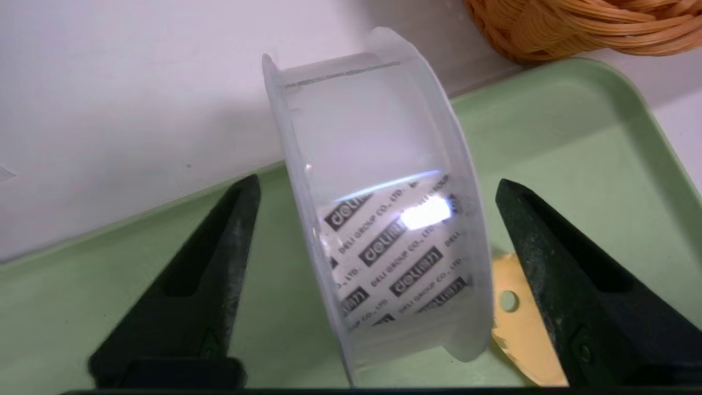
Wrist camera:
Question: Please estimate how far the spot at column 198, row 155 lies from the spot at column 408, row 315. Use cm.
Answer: Straight line: 14.2 centimeters.

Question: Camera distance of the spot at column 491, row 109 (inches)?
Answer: 7.4 inches.

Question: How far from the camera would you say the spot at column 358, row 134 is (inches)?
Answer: Somewhere near 3.2 inches.

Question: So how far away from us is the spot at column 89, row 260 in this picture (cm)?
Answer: Somewhere near 16.4 centimeters.

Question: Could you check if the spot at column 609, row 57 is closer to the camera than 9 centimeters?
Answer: No

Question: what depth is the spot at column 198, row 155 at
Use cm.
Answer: 18.0 centimeters, roughly.

